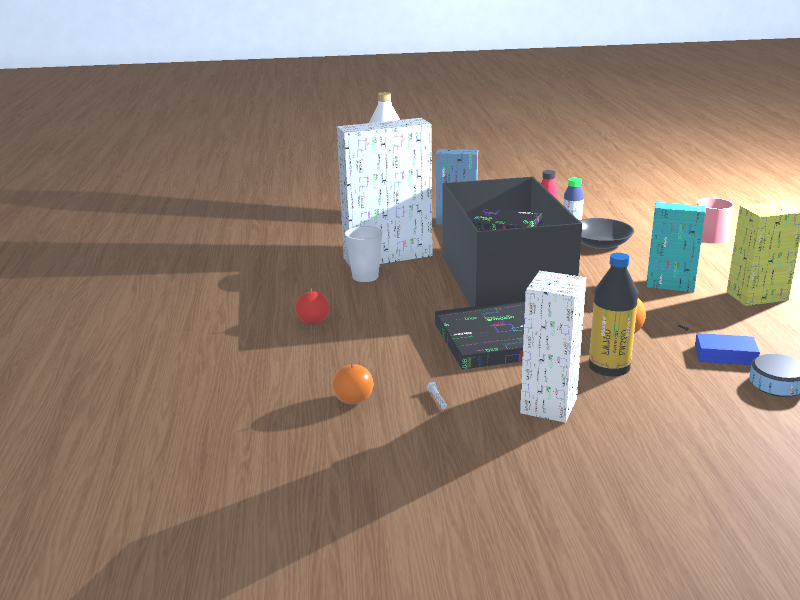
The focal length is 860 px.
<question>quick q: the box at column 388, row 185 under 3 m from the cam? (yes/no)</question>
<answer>yes</answer>
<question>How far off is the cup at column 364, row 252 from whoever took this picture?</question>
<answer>around 1.74 m</answer>
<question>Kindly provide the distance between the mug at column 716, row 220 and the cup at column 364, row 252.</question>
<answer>around 0.80 m</answer>
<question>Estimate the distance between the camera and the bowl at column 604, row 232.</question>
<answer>around 1.98 m</answer>
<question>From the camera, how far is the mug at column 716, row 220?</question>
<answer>around 1.91 m</answer>
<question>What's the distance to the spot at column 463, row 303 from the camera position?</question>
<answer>around 1.68 m</answer>
